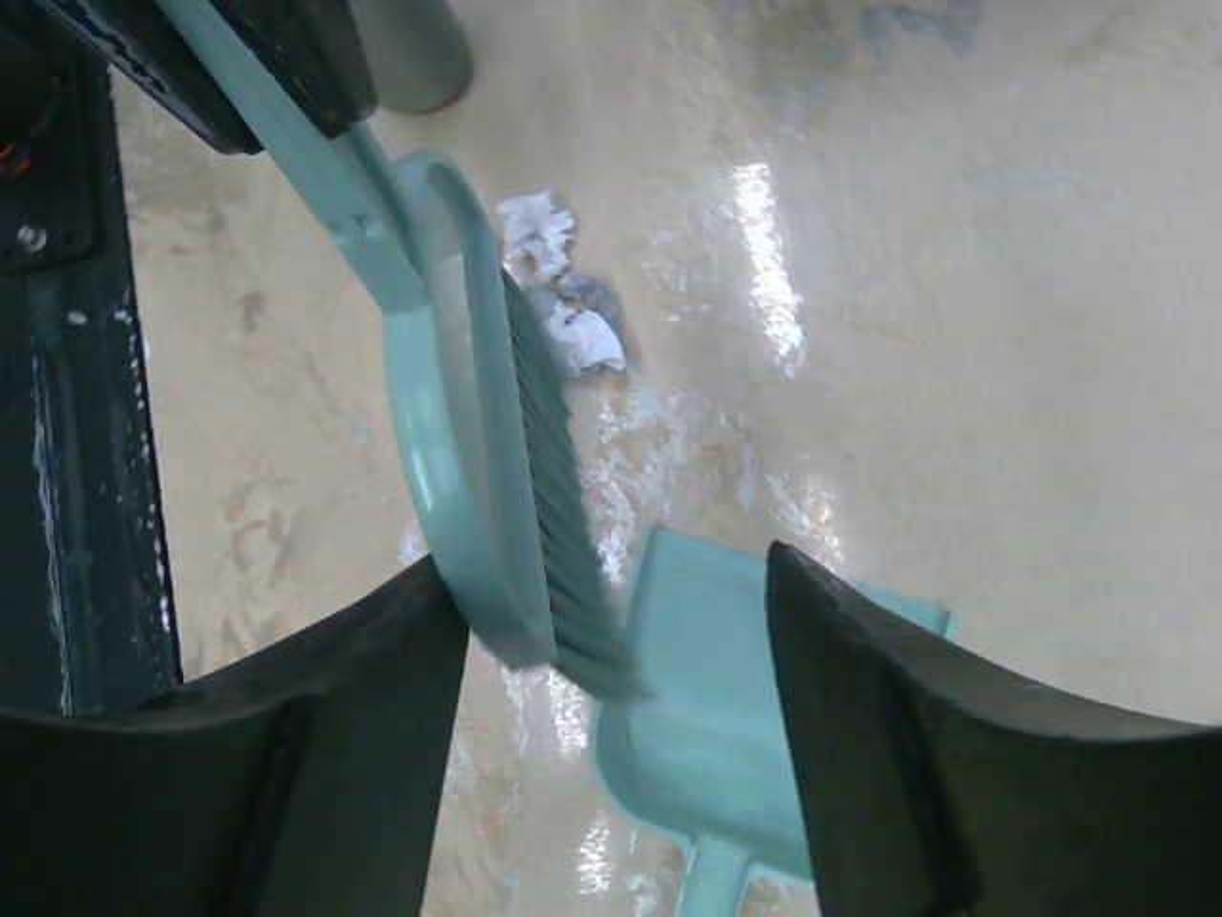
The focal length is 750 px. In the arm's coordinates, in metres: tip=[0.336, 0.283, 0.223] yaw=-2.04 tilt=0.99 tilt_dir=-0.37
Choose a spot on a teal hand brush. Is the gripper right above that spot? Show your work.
Teal hand brush: at (478, 396)
Going straight down, the gripper lands at: (690, 553)
Error right in the picture ≈ -0.021 m
Error up in the picture ≈ 0.029 m
Picture right, in the arm's axes = (cos(yaw), sin(yaw)) = (cos(-2.04), sin(-2.04)) = (-0.452, -0.892)
Picture up, in the arm's axes = (-sin(yaw), cos(yaw)) = (0.892, -0.452)
Move = error right × picture right + error up × picture up = -0.021 × (-0.452, -0.892) + 0.029 × (0.892, -0.452) = (0.035, 0.006) m
New position = tip + move = (0.336, 0.283) + (0.035, 0.006) = (0.371, 0.289) m
Distance to move = √(0.035² + 0.006²) = 0.036 m
Lined up (within 0.02 m)? 0.036 ≥ 0.02, so no
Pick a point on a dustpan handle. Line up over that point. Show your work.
Dustpan handle: at (715, 887)
Going straight down, the gripper lands at: (690, 553)
Error right in the picture ≈ 0.009 m
Error up in the picture ≈ -0.151 m
Picture right, in the arm's axes = (cos(yaw), sin(yaw)) = (cos(-2.04), sin(-2.04)) = (-0.452, -0.892)
Picture up, in the arm's axes = (-sin(yaw), cos(yaw)) = (0.892, -0.452)
Move = error right × picture right + error up × picture up = 0.009 × (-0.452, -0.892) + (-0.151) × (0.892, -0.452) = (-0.139, 0.060) m
New position = tip + move = (0.336, 0.283) + (-0.139, 0.060) = (0.197, 0.343) m
Distance to move = √((-0.139)² + 0.060²) = 0.151 m
Lined up before moving (within 0.02 m)? 0.151 ≥ 0.02, so no
